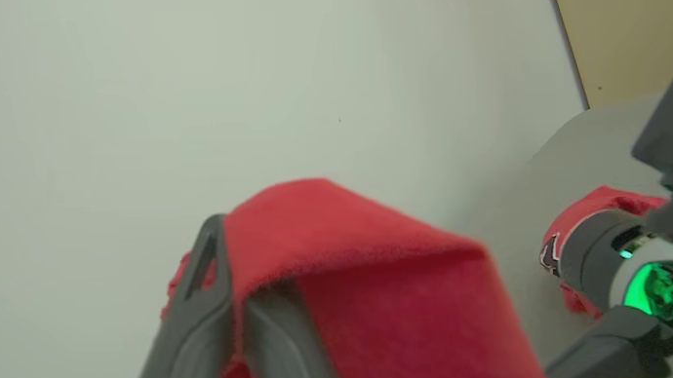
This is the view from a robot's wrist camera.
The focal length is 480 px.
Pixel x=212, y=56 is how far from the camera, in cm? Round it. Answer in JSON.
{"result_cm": 88}
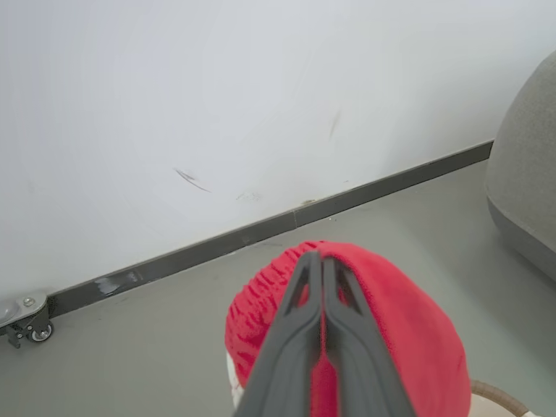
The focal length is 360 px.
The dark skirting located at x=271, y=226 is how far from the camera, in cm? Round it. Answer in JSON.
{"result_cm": 75}
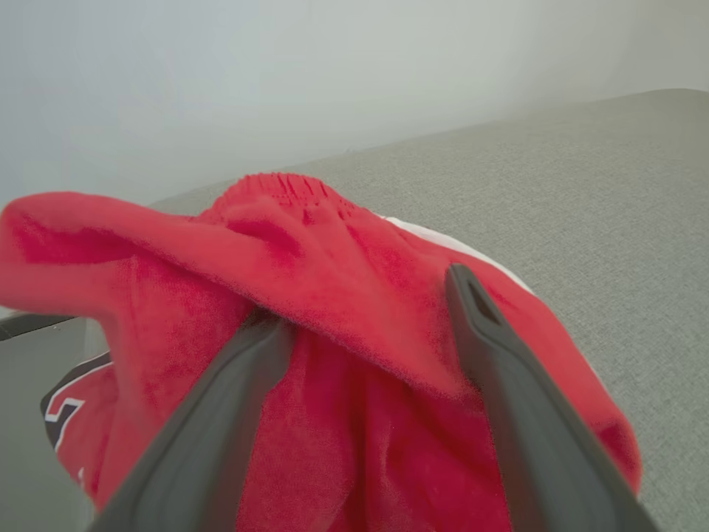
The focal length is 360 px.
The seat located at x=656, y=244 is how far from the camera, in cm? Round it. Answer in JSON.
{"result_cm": 31}
